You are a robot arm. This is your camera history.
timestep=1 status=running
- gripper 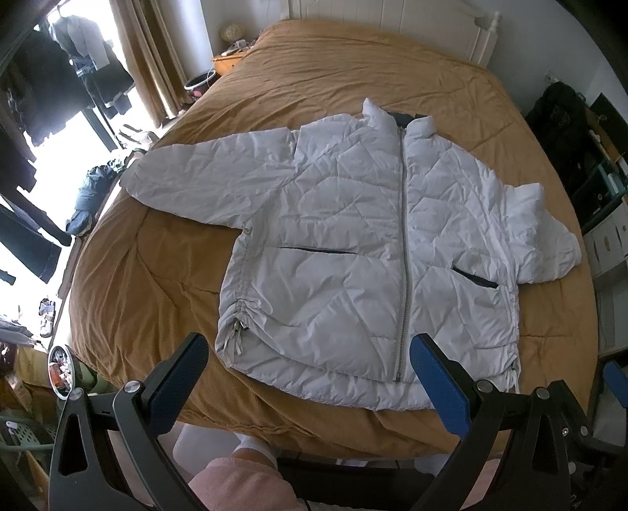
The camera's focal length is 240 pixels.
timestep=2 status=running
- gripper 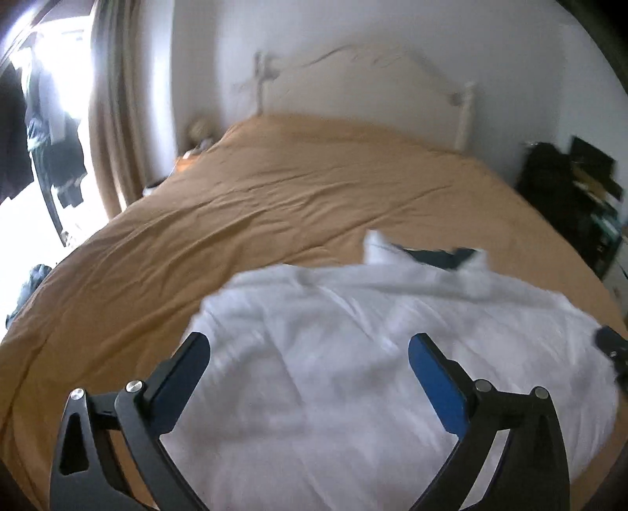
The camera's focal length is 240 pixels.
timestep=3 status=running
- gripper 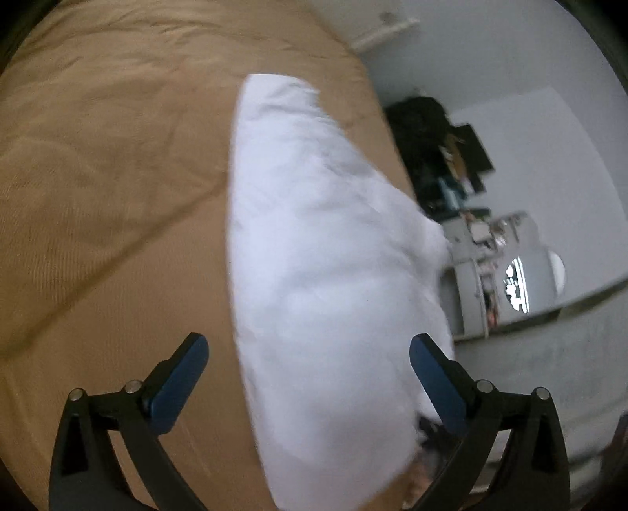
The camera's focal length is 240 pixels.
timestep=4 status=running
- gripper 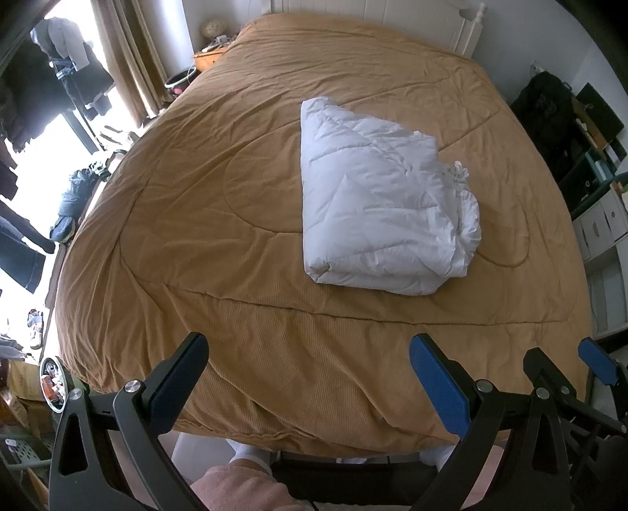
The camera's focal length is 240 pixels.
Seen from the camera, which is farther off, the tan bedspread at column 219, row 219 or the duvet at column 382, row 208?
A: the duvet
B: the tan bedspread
B
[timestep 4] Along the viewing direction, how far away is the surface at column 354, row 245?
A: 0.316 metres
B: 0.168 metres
A
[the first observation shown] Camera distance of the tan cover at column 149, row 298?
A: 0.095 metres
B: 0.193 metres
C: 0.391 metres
C
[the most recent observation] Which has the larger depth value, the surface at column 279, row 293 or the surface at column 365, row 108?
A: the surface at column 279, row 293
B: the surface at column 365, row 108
B
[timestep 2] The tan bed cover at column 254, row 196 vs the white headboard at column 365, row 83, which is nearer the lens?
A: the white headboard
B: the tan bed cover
B
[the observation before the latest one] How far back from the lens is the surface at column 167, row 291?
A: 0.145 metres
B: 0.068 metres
A
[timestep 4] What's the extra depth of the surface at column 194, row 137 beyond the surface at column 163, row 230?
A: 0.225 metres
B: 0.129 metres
B
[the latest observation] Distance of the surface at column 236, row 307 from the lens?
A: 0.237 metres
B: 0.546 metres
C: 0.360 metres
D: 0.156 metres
C
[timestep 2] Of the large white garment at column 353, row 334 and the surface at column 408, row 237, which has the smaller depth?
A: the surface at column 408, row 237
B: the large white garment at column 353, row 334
B
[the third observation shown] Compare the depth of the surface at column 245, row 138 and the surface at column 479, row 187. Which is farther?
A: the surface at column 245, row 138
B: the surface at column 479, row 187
B
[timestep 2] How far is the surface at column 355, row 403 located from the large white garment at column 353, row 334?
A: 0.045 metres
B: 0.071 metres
B
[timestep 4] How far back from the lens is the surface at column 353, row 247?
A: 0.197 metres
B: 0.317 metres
B
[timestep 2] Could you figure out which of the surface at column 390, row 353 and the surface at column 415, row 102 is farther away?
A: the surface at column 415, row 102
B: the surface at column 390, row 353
A
